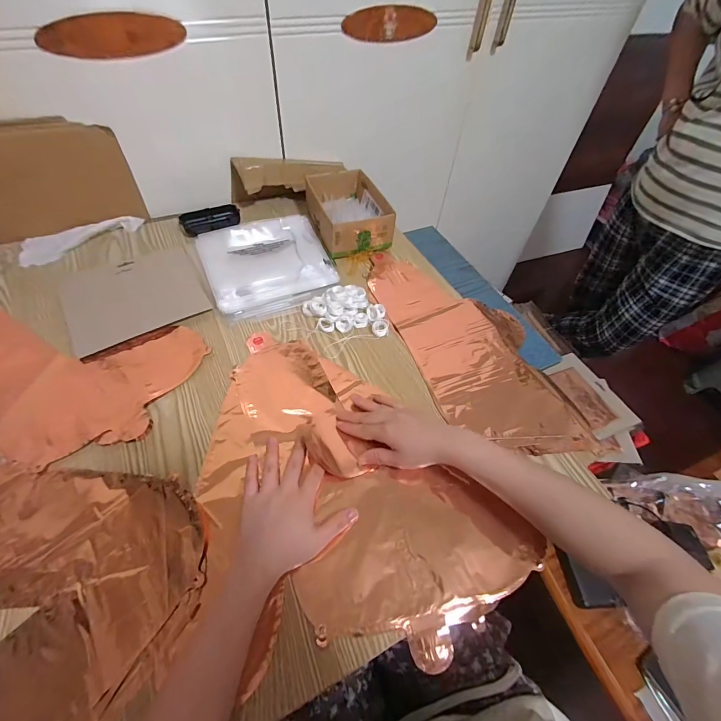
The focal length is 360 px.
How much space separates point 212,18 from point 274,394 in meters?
0.617

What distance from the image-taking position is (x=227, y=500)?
41.0cm

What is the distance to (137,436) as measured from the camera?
438 mm

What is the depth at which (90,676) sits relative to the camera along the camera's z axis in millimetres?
315

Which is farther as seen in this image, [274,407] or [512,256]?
[512,256]

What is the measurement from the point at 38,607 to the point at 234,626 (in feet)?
0.650

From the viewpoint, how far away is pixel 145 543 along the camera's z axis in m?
0.378

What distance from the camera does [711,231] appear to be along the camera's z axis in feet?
2.673

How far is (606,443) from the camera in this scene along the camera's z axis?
28.44 inches

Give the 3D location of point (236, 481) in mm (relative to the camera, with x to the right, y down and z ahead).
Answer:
(-146, 143, 424)

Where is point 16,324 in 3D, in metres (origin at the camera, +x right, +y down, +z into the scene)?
(-0.519, -0.054, 0.543)

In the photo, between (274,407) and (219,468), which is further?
(274,407)

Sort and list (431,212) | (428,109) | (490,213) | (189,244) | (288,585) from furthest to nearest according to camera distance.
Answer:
(490,213) > (431,212) > (428,109) > (189,244) > (288,585)

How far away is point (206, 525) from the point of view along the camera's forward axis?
39.3 centimetres

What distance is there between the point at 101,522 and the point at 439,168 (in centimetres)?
104.5

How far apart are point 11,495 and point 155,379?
0.623ft

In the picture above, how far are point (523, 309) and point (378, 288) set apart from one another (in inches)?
20.89

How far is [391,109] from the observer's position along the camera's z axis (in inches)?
35.03

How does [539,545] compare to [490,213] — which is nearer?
[539,545]

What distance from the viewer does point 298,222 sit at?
2.359 ft

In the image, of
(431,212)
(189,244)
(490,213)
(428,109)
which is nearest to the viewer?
(189,244)

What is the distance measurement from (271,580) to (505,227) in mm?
1475

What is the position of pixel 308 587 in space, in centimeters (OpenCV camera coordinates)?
(-5.3, 23.1, 36.7)
